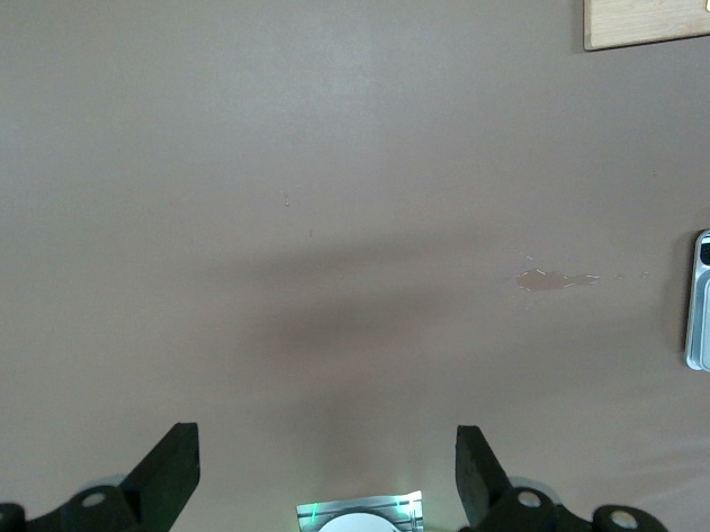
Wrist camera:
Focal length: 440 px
### Which lies at the greater depth: point (x=251, y=414) or point (x=225, y=55)?
(A) point (x=225, y=55) (B) point (x=251, y=414)
B

### In this picture, how far from the camera is point (x=386, y=187)?
(A) 550mm (B) 59mm (C) 262mm (D) 125mm
A

### So how far away from us is point (x=82, y=279) in this picture?
(A) 169mm (B) 570mm (C) 1047mm (D) 310mm
B

### Tell me the distance between point (x=386, y=187) and point (x=225, y=55).
(A) 243mm (B) 801mm (C) 441mm (D) 134mm
A

### please estimate depth for point (x=303, y=172)
(A) 131mm (B) 543mm (C) 267mm
B

### I'd like the distance from the camera to point (x=616, y=315).
(A) 604mm (B) 343mm
A

